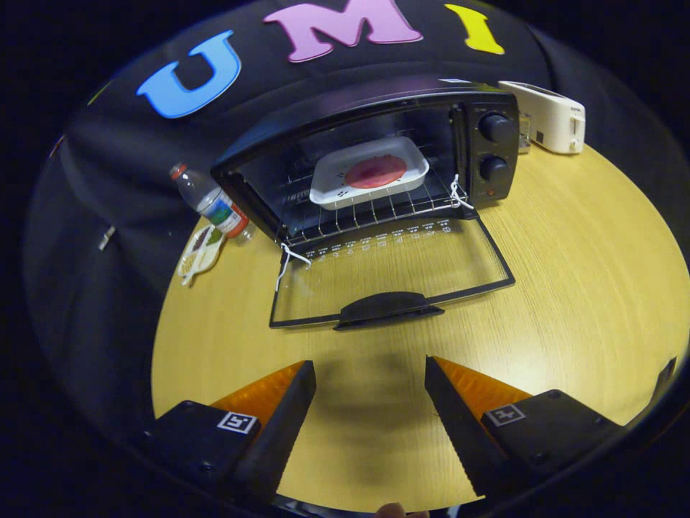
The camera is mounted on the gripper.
| the small flat packet seen at (200, 251) distance from lens | 46.6 cm |
| camera-to-black toaster oven seen at (478, 115) distance | 15.8 cm |
| depth reading for the black handle seen at (387, 309) | 22.0 cm |
| the white tray seen at (341, 169) camera range | 30.9 cm |
| distance from the surface at (407, 97) to the white tray seen at (341, 169) | 16.6 cm |
| estimated 3D distance, the surface at (205, 124) to the black toaster oven seen at (478, 115) | 67.5 cm |
| the surface at (267, 335) camera range | 29.4 cm |
| the surface at (238, 329) distance from lens | 32.1 cm |
